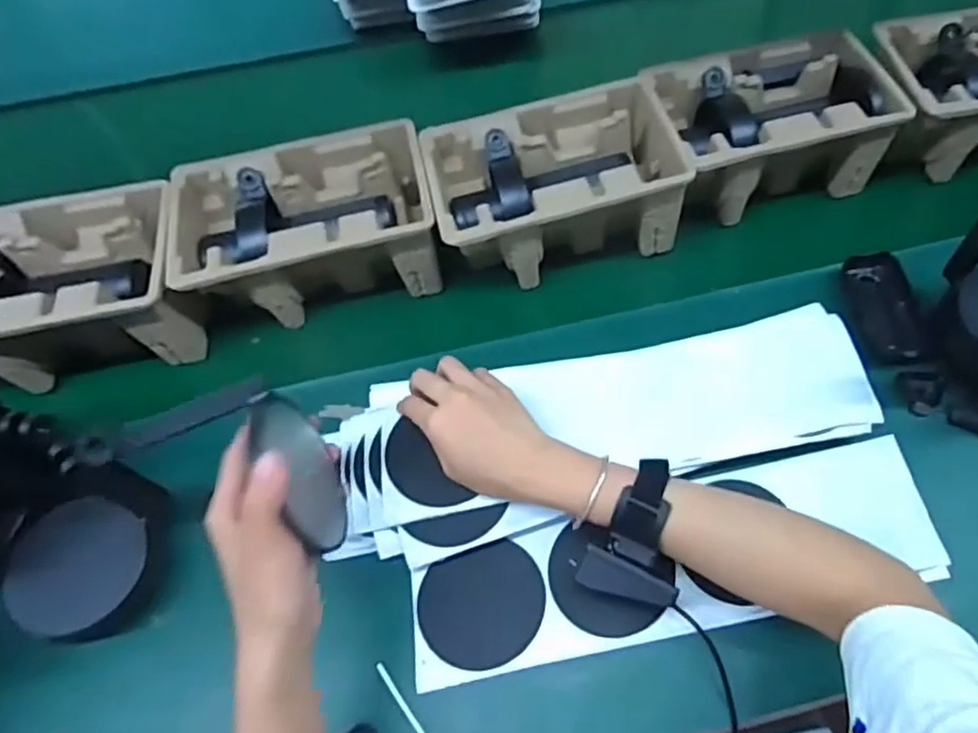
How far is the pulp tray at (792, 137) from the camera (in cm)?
65.5
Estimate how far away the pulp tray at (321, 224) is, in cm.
61.5
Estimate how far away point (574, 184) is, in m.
0.579
